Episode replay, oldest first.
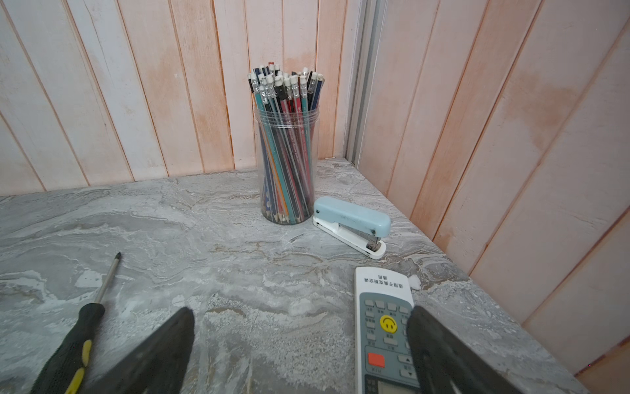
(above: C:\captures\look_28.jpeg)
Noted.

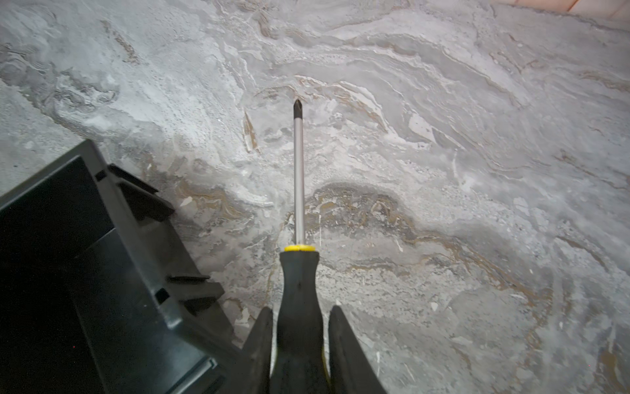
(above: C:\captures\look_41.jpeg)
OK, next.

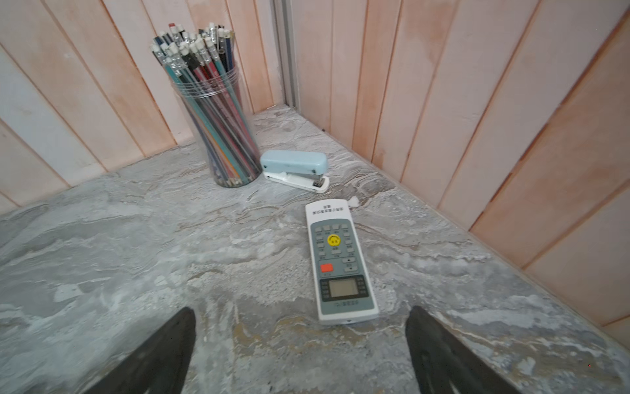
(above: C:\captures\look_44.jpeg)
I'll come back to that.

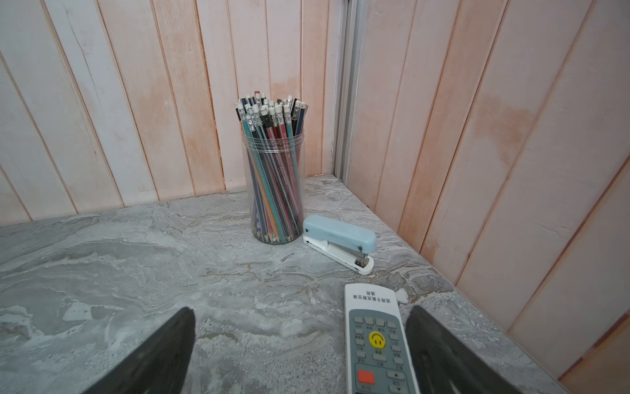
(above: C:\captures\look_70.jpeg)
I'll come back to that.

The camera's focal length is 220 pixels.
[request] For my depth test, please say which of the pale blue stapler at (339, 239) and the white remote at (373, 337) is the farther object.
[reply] The pale blue stapler.
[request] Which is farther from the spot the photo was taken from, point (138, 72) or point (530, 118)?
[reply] Point (138, 72).
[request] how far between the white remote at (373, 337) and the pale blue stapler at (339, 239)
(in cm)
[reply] Roughly 11 cm.
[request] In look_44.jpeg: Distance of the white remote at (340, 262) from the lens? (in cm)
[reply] Roughly 23 cm.
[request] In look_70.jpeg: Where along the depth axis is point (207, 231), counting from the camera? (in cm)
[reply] Roughly 36 cm.
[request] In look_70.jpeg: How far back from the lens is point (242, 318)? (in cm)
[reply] Roughly 24 cm.
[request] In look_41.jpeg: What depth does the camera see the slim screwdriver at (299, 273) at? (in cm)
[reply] Roughly 9 cm.
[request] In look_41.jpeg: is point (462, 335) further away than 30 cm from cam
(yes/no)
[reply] No.
